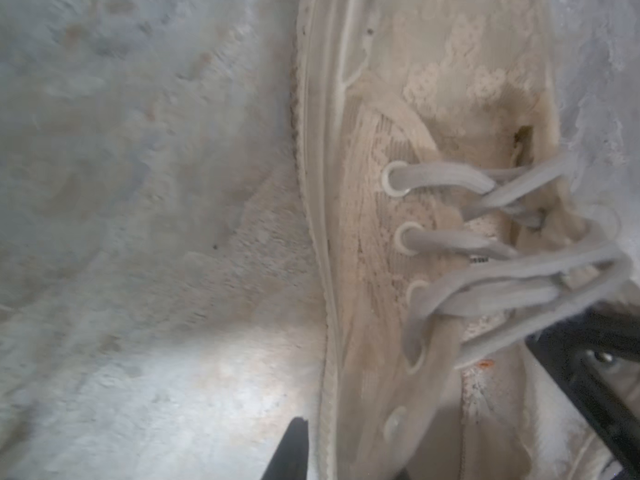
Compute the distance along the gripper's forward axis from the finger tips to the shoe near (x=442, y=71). Around 6 centimeters
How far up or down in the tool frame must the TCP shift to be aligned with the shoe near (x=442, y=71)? Up 9 centimeters
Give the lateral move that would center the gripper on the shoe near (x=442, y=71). Right 4 centimeters
